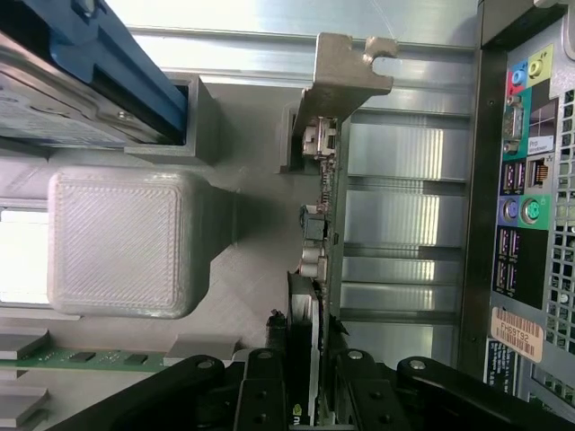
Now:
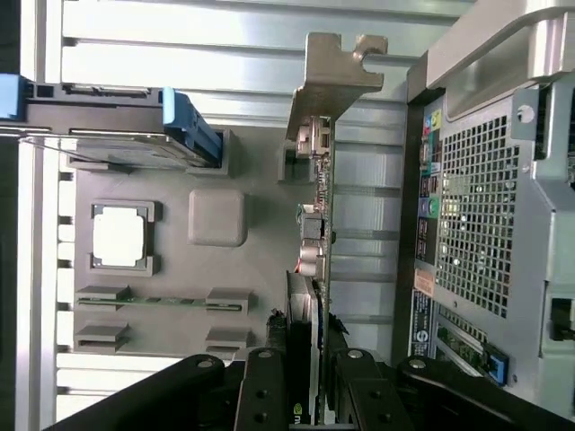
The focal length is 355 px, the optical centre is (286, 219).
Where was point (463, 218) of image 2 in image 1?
out of view
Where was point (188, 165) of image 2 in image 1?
[128, 140]
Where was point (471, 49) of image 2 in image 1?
out of view
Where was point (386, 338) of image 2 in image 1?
hidden
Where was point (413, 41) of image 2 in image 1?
out of view
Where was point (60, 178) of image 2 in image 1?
out of view
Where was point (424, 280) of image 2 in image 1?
[514, 329]
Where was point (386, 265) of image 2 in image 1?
[442, 299]
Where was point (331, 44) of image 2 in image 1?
moved
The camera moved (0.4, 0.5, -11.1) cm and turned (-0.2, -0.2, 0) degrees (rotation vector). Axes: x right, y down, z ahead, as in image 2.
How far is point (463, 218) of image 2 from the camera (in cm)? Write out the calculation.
In image 1: out of view, so can't triangulate
Depth by eye ≈ 23.5 cm
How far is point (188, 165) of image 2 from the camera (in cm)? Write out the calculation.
In image 1: (128, 140)
Lens distortion: small
With the camera's turn undone = (128, 140) rotated by (0.2, 0.2, 0) degrees = (129, 139)
Disparity in x = 129 - 188 = -59 px
Pixels from centre = 129 - 286 = -157 px
Depth = (focal length * move right - pixels from centre * move ahead) / disparity = (355 * 0.4 - (-157) * (-11.1)) / (-59) = (142 - 1742.7) / (-59) = -1600.7 / (-59) = 27.1 cm
